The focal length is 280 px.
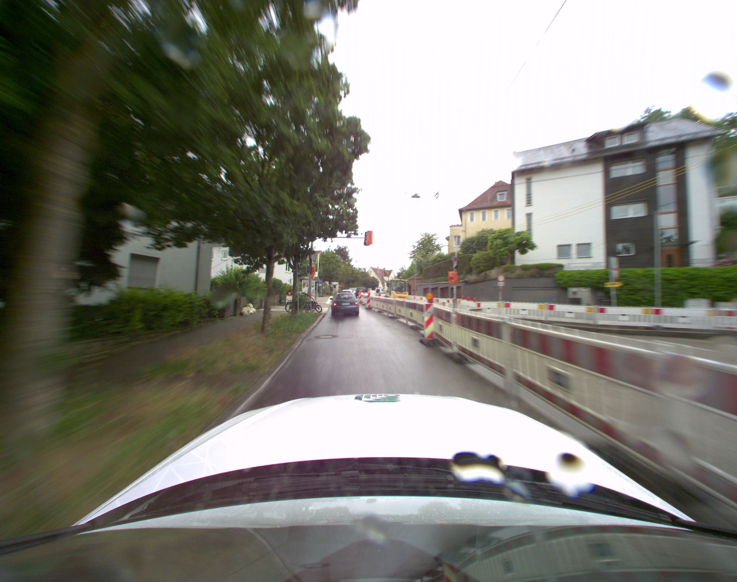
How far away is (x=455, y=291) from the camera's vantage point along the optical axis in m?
25.2

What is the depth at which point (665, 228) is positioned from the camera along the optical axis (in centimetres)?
1712

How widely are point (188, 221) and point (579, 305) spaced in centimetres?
2133

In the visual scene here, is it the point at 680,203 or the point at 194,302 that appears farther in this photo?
the point at 680,203

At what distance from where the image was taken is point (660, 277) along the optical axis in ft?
48.0

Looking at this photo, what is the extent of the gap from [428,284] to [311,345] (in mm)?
25325

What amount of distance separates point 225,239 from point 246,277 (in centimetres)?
1109

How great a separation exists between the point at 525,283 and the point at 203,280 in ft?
61.4

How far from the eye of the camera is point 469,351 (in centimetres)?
568

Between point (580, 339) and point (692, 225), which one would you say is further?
point (692, 225)

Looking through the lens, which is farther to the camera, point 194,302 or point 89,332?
point 194,302

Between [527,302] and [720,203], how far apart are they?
1697 centimetres

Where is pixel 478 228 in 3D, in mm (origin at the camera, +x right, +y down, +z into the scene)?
(14367, -8241, 37796)

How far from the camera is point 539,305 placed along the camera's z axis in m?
15.7

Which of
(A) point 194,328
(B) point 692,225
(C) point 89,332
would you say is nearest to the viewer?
(C) point 89,332

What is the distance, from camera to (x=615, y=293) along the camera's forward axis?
15.5 meters

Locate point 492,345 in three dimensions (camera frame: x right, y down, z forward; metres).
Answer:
(2.04, 0.96, 4.72)

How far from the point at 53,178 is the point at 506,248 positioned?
64.6 ft

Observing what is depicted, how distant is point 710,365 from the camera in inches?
278

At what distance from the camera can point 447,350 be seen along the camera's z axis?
6.78 metres

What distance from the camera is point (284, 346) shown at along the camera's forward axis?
705 centimetres

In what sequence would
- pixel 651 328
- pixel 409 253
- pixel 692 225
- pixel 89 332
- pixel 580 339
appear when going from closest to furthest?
pixel 580 339 → pixel 89 332 → pixel 651 328 → pixel 692 225 → pixel 409 253

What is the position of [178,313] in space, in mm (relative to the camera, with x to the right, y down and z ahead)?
(-7022, 851, 9929)
